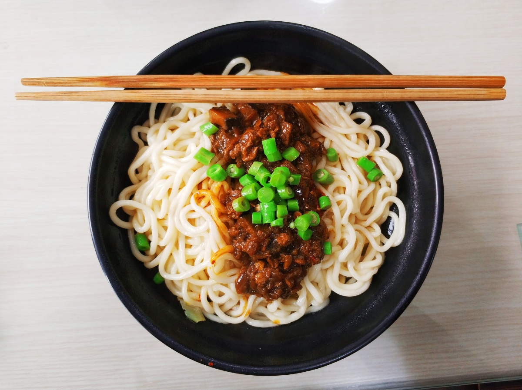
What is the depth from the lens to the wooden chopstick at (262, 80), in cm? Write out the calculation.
Opposite edges: (20, 80), (506, 80)
Physical span across the view ≈ 23.9 cm
Span in the image = 506 - 20 = 486 px
Focal length ≈ 410 px
Depth = focal length · physical span / span in the image = 410 · 23.9 / 486 = 20.2 cm
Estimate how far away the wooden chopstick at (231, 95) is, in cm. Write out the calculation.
Opposite edges: (15, 95), (506, 95)
Physical span across the view ≈ 24.1 cm
Span in the image = 506 - 15 = 491 px
Depth = focal length · physical span / span in the image = 410 · 24.1 / 491 = 20.1 cm
